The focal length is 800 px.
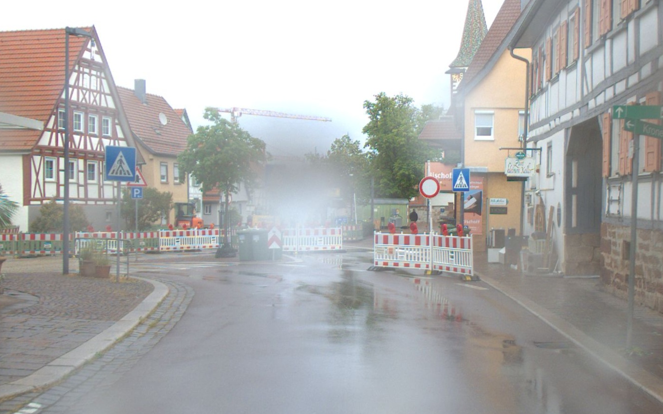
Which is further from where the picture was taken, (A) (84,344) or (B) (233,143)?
(B) (233,143)

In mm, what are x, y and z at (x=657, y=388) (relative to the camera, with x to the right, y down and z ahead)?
(3005, 1594, 7182)

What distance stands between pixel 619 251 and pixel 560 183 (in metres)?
5.73

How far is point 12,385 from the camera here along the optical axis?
7.15m

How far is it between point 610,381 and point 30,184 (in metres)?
40.9

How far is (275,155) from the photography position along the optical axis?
32.5 metres

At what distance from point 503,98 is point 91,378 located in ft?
92.8

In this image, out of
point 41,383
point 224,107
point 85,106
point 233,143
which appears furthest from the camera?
point 85,106

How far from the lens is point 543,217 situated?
75.7ft

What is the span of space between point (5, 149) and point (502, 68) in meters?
26.7

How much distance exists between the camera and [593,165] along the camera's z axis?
64.6 feet

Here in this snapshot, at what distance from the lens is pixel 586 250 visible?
777 inches

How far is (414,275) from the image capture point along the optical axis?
22234mm

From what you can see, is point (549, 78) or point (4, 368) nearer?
point (4, 368)

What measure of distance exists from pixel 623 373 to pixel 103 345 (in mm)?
5784

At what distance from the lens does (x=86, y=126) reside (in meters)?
47.8

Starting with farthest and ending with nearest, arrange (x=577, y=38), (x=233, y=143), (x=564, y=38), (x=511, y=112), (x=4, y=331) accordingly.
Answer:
(x=511, y=112) > (x=233, y=143) > (x=564, y=38) > (x=577, y=38) > (x=4, y=331)

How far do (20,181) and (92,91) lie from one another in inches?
277

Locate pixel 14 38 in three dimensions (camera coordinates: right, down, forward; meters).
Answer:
(-18.73, -9.52, 49.32)

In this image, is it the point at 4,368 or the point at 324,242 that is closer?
the point at 4,368

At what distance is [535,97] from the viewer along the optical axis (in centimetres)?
2561

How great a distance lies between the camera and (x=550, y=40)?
2212 centimetres

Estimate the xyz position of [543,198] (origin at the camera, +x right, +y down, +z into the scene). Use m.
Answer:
(6.20, -0.24, 23.20)
